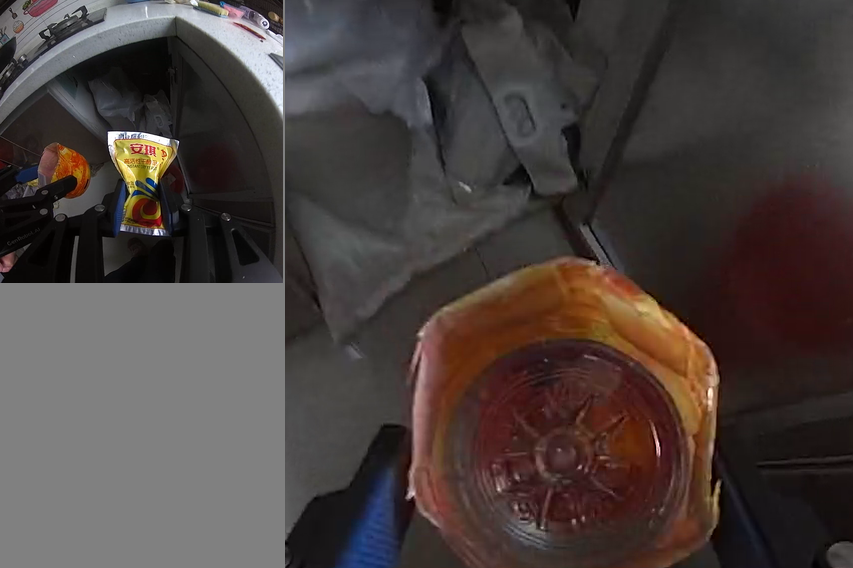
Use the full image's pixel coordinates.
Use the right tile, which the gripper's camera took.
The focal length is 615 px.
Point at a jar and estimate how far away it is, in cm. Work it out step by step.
Position in the image: (565, 433)
Edge pixels: (411, 439), (715, 436)
Span in the image = √((715 - 411)² + (439 - 436)²) = 304 px
Physical span ≈ 4.7 cm
Depth = focal length × physical span / span in the image = 615 × 4.7 / 304 = 9.5 cm
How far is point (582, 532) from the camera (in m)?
0.086
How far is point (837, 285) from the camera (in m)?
0.393
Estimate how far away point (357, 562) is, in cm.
7.5
